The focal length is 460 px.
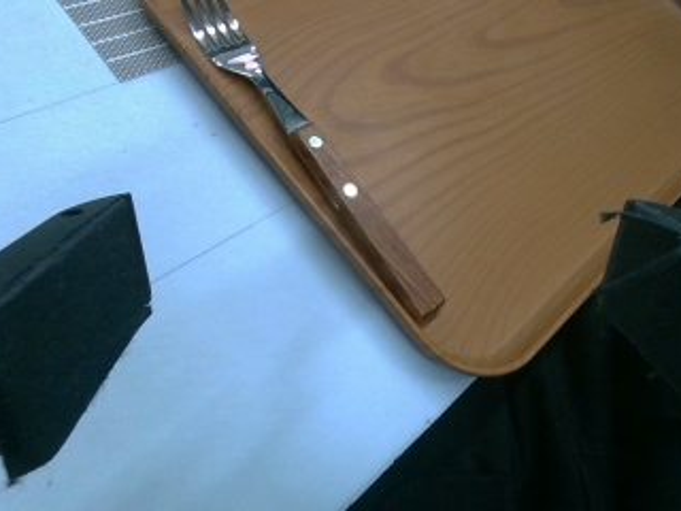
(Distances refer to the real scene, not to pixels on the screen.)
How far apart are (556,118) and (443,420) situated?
190 mm

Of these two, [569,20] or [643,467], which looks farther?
[569,20]

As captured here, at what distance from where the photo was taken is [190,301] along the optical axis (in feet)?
0.574

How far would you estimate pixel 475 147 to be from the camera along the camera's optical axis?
0.242 meters

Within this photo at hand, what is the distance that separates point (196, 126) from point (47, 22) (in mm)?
86

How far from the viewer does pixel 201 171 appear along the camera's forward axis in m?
0.201

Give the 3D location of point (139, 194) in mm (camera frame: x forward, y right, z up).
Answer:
(188, -82, 25)

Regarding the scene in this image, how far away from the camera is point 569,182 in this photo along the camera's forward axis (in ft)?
0.816

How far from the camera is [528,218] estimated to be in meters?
0.231

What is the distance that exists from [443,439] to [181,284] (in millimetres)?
117

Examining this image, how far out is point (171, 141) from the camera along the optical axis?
20.3 cm

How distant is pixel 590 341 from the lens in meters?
0.209

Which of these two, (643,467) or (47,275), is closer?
(47,275)

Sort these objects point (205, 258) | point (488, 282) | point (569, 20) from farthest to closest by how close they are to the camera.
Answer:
point (569, 20) > point (488, 282) > point (205, 258)

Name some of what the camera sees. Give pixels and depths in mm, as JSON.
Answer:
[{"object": "brown wooden tray", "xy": [530, 128], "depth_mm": 259}, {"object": "wooden-handled fork", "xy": [318, 150], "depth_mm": 208}]

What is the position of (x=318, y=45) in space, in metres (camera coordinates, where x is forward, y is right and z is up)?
(0.245, -0.012, 0.111)

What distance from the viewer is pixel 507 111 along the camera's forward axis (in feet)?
0.853

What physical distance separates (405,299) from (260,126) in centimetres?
10.3
